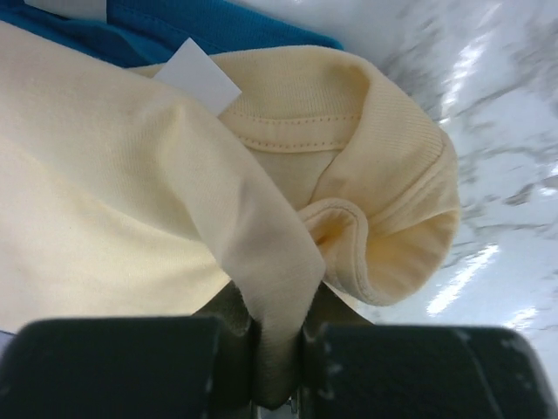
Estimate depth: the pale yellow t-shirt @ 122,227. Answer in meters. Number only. 0.135
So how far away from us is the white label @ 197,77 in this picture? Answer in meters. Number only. 0.107
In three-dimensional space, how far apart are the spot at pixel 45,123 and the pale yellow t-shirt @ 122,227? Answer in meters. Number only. 0.049
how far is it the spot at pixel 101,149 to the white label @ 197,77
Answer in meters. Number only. 0.036
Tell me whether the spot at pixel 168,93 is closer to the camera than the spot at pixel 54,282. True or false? true
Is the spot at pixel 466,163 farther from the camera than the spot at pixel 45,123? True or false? true
